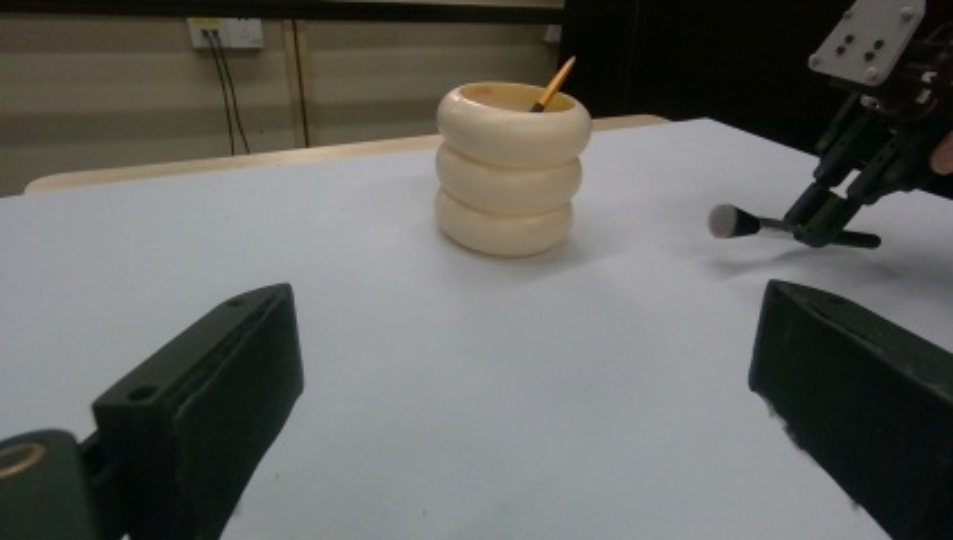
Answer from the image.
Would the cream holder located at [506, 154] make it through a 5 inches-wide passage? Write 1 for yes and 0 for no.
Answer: 1
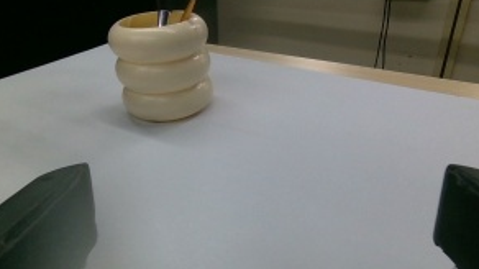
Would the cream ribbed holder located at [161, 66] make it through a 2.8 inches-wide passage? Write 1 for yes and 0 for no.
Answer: 0
